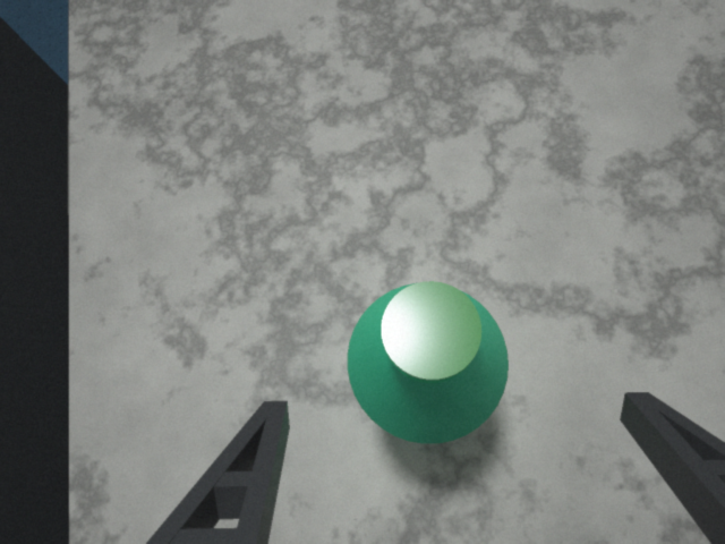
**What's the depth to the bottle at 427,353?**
It's about 15.3 cm away.

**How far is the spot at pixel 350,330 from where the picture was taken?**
38.0 cm.

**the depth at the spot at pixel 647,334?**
The depth is 35.9 cm.

